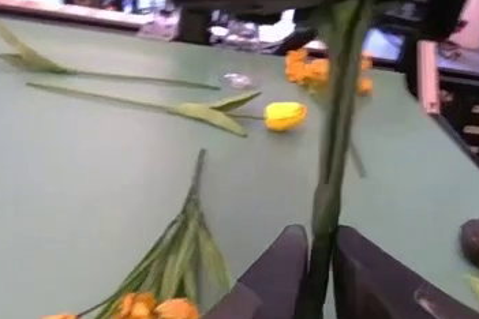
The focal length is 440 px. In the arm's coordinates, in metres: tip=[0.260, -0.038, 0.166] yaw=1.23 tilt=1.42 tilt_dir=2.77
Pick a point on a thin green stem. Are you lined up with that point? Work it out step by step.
Thin green stem: pixel (330, 168)
Going straight down, the gripper lands at: (319, 248)
Gap right in the picture ~ -0.002 m
Gap up in the picture ~ 0.006 m
Picture right, in the arm's axes = (cos(yaw), sin(yaw)) = (cos(1.23), sin(1.23)) = (0.334, 0.942)
Picture up, in the arm's axes = (-sin(yaw), cos(yaw)) = (-0.942, 0.334)
Move = gap right * picture right + gap up * picture up = -0.002 * (0.334, 0.942) + 0.006 * (-0.942, 0.334) = (-0.006, 0.000) m
Target = tip + move = (0.260, -0.038) + (-0.006, 0.000) = (0.254, -0.038) m
Distance to move = sqrt((-0.006)**2 + 0.000**2) = 0.006 m
Lined up (within 0.02 m)? 0.006 < 0.02, so yes
